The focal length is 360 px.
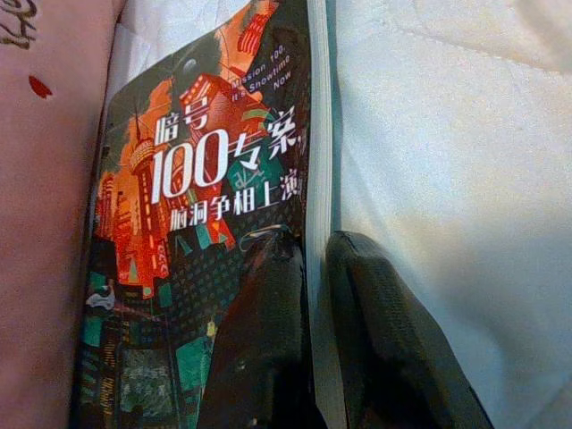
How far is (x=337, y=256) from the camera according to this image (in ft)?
0.285

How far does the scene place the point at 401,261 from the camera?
0.097 meters

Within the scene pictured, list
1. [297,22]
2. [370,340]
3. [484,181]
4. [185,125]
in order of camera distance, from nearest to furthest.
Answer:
[370,340] → [484,181] → [297,22] → [185,125]

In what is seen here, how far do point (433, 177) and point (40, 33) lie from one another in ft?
0.674

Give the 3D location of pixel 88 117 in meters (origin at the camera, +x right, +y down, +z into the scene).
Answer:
(-0.111, -0.054, 0.204)

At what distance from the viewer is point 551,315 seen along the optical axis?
77 mm

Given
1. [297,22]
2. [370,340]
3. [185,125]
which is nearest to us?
[370,340]

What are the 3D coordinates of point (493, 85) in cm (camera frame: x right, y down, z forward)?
(5.4, -3.3, 9.4)

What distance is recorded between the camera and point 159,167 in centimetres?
15.6

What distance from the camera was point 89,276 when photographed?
0.556 feet

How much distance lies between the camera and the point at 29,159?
16.7 cm

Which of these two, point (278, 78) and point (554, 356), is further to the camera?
point (278, 78)

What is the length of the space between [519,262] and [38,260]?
0.183m

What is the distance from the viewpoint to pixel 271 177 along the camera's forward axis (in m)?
0.116

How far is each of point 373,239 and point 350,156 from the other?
26mm

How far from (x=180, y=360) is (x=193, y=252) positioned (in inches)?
1.46

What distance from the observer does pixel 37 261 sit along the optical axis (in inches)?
6.43

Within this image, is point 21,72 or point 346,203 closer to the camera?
point 346,203

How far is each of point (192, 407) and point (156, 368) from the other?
0.023 metres

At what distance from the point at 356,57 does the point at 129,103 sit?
0.131 m

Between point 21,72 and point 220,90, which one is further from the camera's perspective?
point 21,72

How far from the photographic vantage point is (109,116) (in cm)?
20.3

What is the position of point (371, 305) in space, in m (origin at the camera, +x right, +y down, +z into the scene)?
(0.016, 0.017, 0.068)
